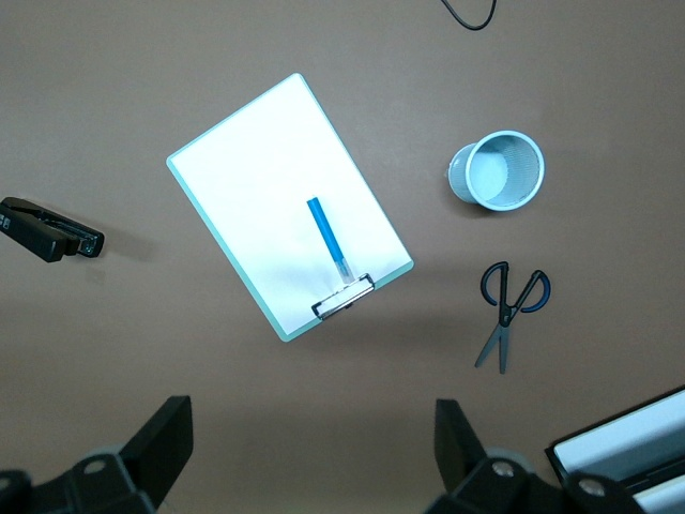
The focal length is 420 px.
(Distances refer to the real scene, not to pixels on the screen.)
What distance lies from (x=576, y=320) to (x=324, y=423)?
0.40 metres

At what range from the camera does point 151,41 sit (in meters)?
0.56

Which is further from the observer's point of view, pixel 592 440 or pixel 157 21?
pixel 592 440

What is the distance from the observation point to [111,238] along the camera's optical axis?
59.2 centimetres

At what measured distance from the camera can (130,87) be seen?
563 millimetres

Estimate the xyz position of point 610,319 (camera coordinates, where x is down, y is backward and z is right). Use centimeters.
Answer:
(8.7, -58.9, 38.1)

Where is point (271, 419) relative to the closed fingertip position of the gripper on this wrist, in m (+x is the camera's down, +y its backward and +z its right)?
(0.182, -0.460, -0.101)

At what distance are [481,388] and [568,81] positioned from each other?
442 mm

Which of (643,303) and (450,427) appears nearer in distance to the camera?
(450,427)

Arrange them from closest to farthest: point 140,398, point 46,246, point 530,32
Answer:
point 46,246
point 530,32
point 140,398

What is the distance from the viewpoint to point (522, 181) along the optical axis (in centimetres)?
50.9

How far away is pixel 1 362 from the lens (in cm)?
62.1

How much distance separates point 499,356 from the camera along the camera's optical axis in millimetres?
600

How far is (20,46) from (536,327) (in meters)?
0.81

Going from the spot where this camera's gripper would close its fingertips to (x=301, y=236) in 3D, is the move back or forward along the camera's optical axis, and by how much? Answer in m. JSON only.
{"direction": "forward", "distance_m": 0.419}

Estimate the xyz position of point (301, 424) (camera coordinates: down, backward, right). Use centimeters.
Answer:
(25.0, -62.3, -6.6)

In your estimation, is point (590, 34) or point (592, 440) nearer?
point (590, 34)

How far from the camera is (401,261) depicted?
1.916 feet

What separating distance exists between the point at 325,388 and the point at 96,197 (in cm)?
42.9

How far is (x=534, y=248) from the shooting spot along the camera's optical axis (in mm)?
579

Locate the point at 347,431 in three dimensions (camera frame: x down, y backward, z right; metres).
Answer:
(0.259, -0.623, 0.003)

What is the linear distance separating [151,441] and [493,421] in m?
0.60

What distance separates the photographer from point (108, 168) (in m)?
0.58

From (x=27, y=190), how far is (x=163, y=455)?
24.74 inches

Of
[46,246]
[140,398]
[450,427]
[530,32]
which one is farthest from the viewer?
[140,398]

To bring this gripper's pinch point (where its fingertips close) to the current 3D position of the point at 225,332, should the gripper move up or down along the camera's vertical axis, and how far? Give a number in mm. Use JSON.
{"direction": "down", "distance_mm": 48}

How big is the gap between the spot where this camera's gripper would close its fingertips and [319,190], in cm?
43.9
